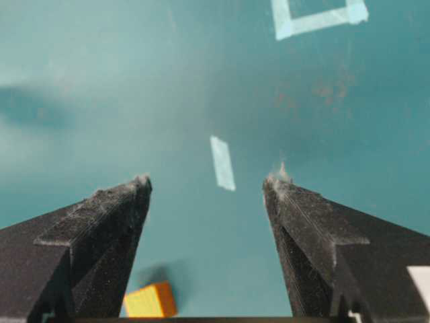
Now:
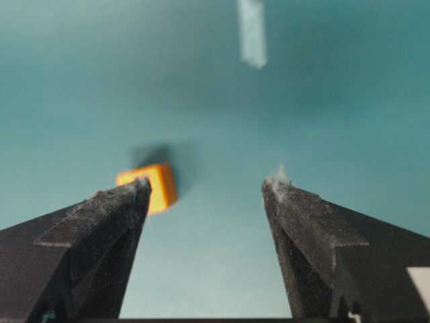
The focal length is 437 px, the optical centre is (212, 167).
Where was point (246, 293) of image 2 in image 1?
out of view
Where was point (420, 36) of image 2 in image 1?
[352, 162]
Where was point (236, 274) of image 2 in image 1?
out of view
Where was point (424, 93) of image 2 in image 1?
[365, 207]
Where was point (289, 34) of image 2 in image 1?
[251, 176]
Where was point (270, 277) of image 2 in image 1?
out of view
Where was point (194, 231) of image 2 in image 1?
out of view
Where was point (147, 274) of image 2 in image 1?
out of view
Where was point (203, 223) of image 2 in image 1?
out of view
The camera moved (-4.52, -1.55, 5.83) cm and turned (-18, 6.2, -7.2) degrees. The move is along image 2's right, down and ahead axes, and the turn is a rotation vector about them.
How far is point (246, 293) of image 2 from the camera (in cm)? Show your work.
In image 1: out of view, so can't triangulate
Depth by eye ≈ 26.4 cm
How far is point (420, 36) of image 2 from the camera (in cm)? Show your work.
In image 1: (352, 162)
Lens distortion: small
Without the rotation = (352, 162) rotated by (18, -6.2, 7.2) degrees = (315, 37)
Shift in x = 315 - 420 = -105 px
Pixels from centre = 315 - 212 = 103 px
Depth = (focal length * move right - pixels from centre * move ahead) / shift = (437 * (-4.52) - 103 * 5.83) / (-105) = (-1975.24 - 600.49) / (-105) = -2575.73 / (-105) = 24.5 cm
